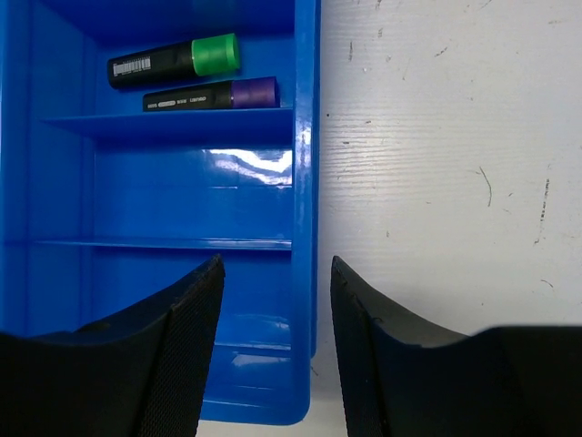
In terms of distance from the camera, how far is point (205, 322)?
4.58 inches

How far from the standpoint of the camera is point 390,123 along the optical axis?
0.257 m

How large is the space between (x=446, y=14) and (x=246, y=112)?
0.164 metres

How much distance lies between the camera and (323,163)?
10.42 inches

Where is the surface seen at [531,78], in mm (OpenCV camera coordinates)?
(165, -100, 242)

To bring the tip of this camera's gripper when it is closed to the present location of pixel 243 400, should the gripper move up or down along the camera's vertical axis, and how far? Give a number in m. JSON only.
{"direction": "down", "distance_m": 0.080}

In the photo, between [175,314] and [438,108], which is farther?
[438,108]

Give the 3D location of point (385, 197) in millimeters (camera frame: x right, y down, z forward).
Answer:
(68, -19, 258)

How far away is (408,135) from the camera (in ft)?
0.836

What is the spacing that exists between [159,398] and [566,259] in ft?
0.883

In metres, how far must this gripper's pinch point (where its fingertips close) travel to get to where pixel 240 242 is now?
0.117

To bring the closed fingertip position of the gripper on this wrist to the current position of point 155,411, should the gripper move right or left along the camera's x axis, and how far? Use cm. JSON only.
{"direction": "left", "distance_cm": 2.3}

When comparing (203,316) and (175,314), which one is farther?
(203,316)

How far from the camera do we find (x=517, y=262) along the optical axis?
0.798 ft

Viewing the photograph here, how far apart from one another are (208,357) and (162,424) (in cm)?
4.3

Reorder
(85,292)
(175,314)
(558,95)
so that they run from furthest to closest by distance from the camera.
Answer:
1. (85,292)
2. (558,95)
3. (175,314)

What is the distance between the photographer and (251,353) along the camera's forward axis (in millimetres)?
258

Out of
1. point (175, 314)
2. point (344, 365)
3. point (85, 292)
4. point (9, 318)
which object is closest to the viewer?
point (175, 314)

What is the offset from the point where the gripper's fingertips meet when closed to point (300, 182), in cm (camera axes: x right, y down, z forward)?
(1.1, -3.8, 3.5)

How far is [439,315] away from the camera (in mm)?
251

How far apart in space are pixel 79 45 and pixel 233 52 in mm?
123

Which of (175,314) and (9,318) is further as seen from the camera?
(9,318)

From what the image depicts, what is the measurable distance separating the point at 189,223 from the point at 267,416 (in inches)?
5.96

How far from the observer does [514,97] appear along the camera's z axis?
243 mm

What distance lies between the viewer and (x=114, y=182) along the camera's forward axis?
287 millimetres

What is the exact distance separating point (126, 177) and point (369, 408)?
0.883 feet

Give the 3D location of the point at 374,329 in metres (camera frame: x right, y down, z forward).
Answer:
(0.018, 0.023, 0.077)
